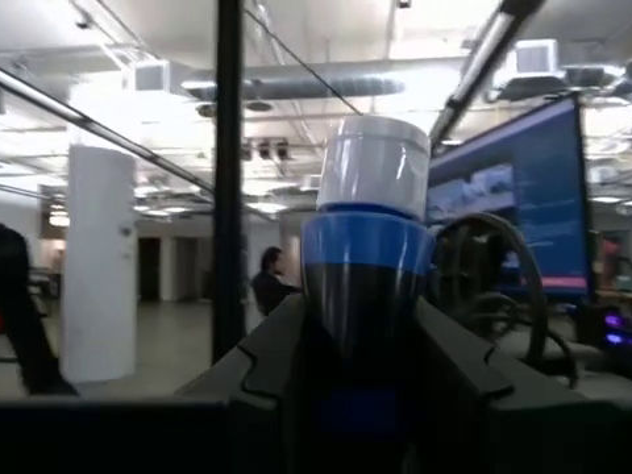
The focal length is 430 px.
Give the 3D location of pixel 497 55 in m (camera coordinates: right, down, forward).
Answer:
(1.023, -1.023, 2.422)

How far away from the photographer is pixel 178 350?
426.7 cm

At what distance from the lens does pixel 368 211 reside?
0.305 ft

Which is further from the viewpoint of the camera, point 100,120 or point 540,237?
point 100,120

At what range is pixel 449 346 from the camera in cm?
7.7

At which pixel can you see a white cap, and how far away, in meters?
(375,161), 0.095 meters

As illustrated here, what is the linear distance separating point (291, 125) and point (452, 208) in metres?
3.790

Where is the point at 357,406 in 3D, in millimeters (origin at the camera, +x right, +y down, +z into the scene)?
(8, 34, 86)

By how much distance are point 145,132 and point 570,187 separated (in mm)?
4310

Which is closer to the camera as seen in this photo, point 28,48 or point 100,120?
point 28,48

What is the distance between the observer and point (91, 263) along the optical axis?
3696 mm

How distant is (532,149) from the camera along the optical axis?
922 mm

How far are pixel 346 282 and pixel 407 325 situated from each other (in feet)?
0.052

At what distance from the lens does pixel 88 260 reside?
368.7cm

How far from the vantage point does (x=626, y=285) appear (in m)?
4.712

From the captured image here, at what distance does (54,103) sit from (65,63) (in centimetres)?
34.1

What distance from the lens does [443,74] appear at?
3.421 meters

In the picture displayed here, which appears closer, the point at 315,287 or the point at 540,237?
the point at 315,287
